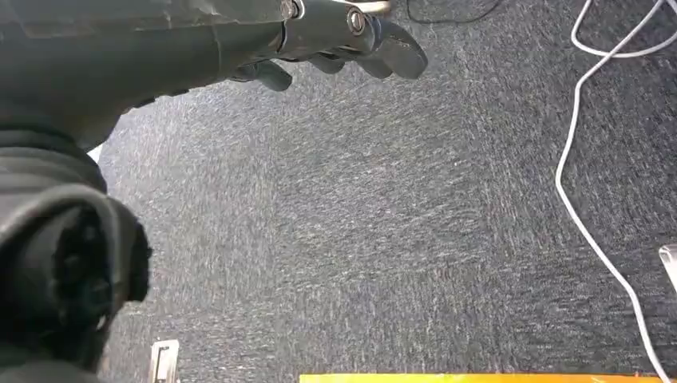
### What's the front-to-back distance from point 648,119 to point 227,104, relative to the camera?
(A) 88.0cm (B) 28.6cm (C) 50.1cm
C

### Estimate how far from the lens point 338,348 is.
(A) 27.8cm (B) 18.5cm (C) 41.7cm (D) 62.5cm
D

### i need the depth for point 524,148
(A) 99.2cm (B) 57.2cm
B

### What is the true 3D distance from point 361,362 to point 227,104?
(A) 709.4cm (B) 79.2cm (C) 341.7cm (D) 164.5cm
B

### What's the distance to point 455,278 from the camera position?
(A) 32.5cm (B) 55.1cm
B

